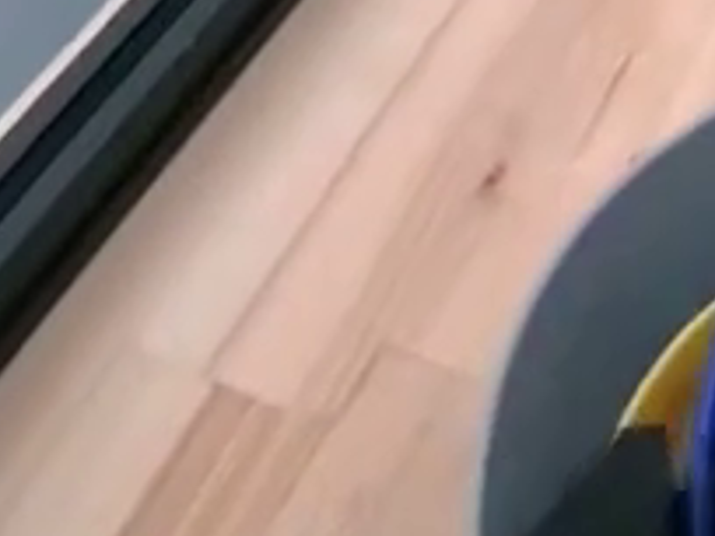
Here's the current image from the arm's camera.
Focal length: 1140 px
Operator: Estimate how far from the lens pixel (495, 296) is.
a: 5 inches b: 9 inches
Robot: b
Operator: I'd like the distance from the camera to pixel (141, 299).
a: 9 inches b: 20 inches c: 2 inches d: 4 inches
Robot: a
Operator: closest to cam between pixel (660, 152) and pixel (222, 530)?
a: pixel (222, 530) b: pixel (660, 152)
Robot: b
Operator: How far is pixel (569, 141) away from pixel (660, 152)?
a: 2 inches b: 3 inches
Robot: b
Operator: Need depth of pixel (240, 471) from the camera.
a: 5 inches b: 2 inches c: 8 inches d: 3 inches
Robot: c
